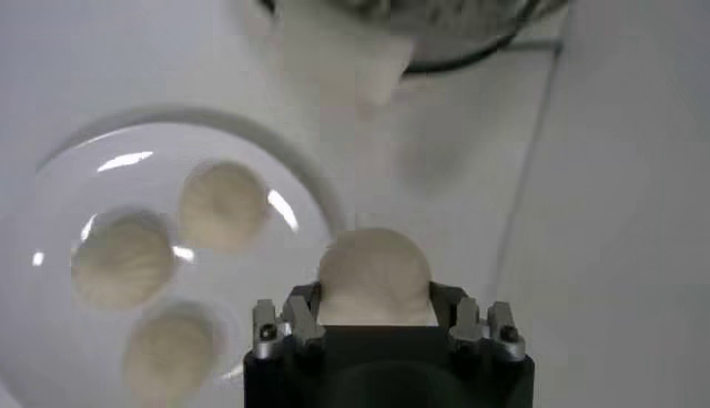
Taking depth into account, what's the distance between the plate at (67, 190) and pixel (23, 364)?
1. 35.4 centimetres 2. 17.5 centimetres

2.

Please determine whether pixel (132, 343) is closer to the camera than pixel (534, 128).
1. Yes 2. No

1.

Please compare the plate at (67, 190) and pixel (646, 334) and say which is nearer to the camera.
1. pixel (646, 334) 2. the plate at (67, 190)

1.

